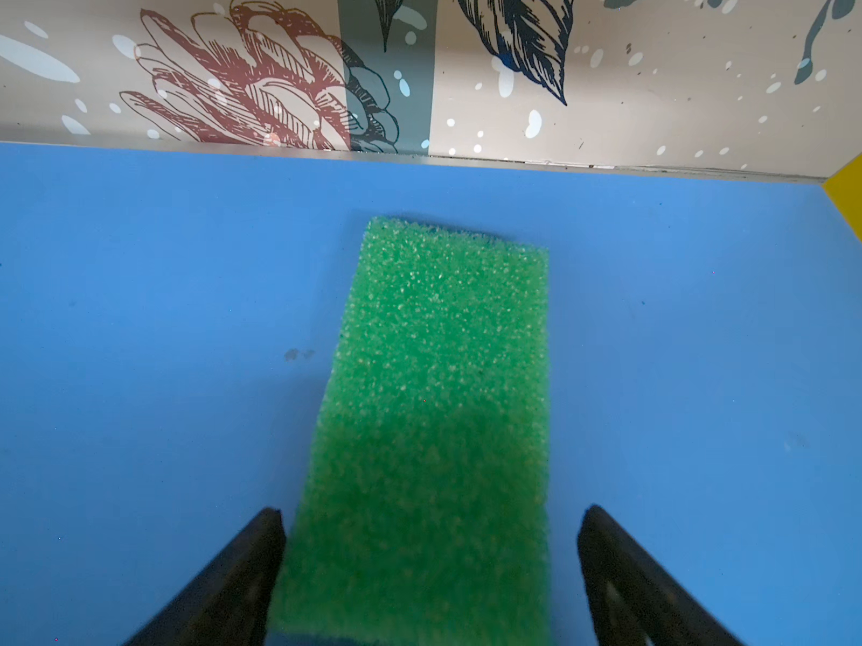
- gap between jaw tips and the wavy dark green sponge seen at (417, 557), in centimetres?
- approx. 0.7 cm
